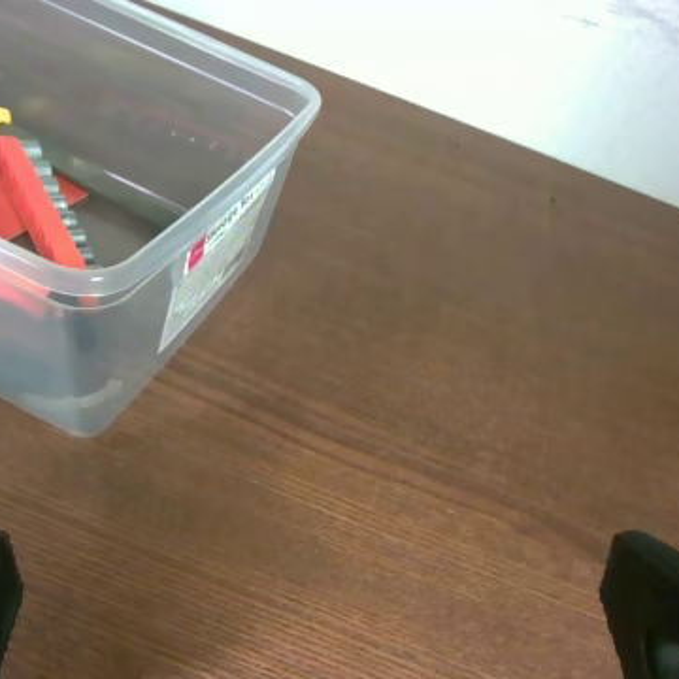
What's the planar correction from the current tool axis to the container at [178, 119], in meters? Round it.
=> left 0.07 meters; up 0.04 meters
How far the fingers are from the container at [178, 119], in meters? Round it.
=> ~0.29 meters
